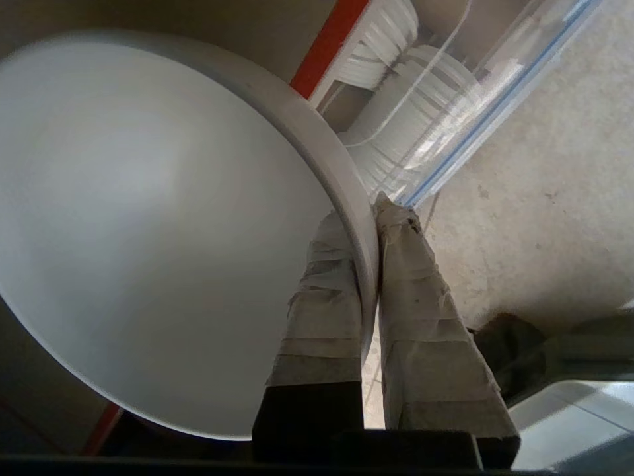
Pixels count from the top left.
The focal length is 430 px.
Prompt: Distance of point (142, 334) from camera < 40 cm? Answer yes or no.
Response: yes

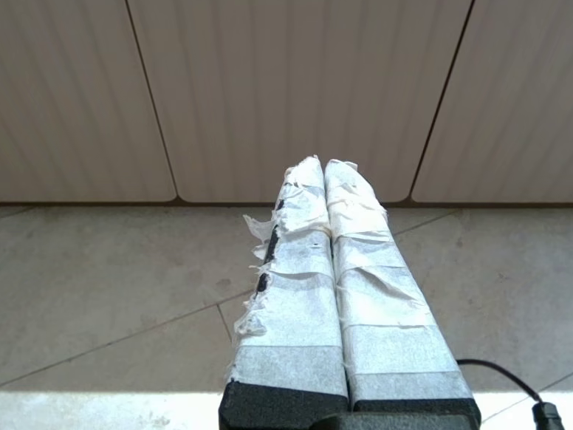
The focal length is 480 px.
Prompt: Distance of point (153, 343) from camera < 39 cm? Answer yes or no.
Response: no

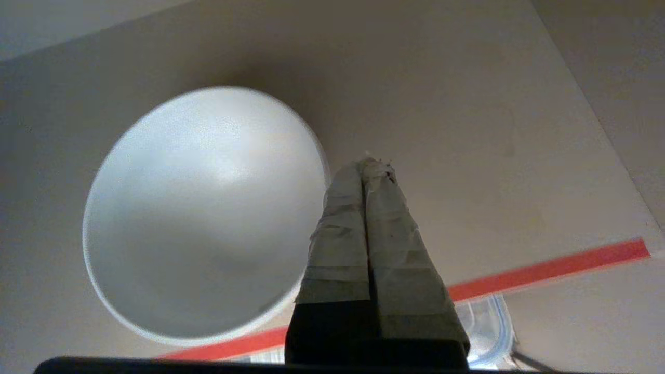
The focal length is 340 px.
Prompt: Distance of point (419, 155) from camera < 40 cm? Answer yes or no.
Response: yes

